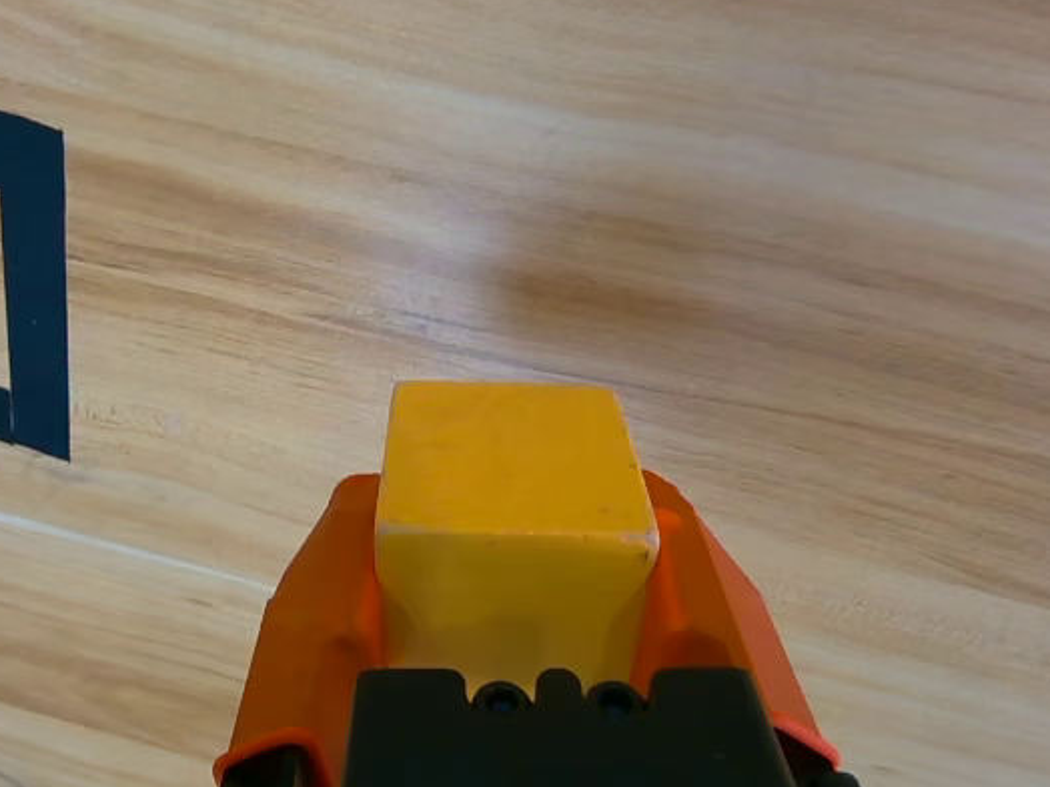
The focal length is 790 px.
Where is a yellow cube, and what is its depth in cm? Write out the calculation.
Pixel: (515, 523)
Edges: (377, 535), (658, 535)
Size in pixels = 658 − 377 = 281 px
Real size ≈ 4.1 cm
Depth = focal length × real size ÷ size in pixels = 790 × 4.1 ÷ 281 = 11.5 cm
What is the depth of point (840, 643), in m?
0.239
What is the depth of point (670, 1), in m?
0.175
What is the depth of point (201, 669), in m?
0.284
